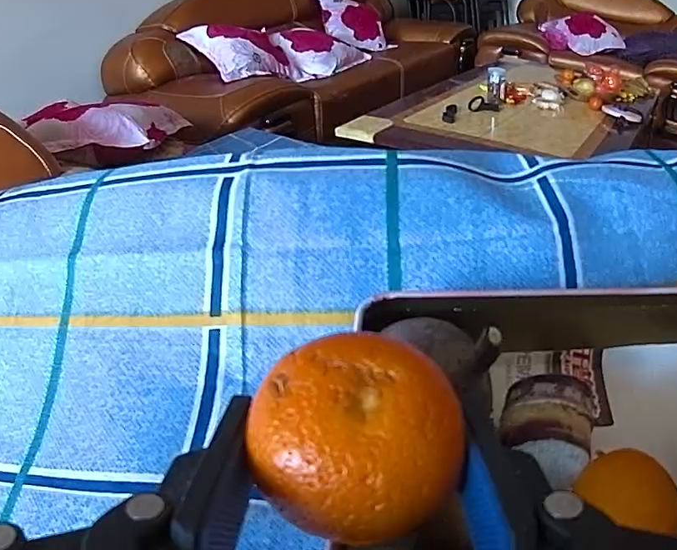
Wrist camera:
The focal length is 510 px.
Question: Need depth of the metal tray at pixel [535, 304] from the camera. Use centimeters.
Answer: 17.7 cm

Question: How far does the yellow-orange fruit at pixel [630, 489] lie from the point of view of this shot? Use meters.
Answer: 0.122 m

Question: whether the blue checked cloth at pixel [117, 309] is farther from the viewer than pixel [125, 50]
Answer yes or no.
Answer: no

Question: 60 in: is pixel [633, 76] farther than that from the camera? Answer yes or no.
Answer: yes

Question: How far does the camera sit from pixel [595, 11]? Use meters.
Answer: 2.872 m

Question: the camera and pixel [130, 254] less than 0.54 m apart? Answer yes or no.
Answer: yes

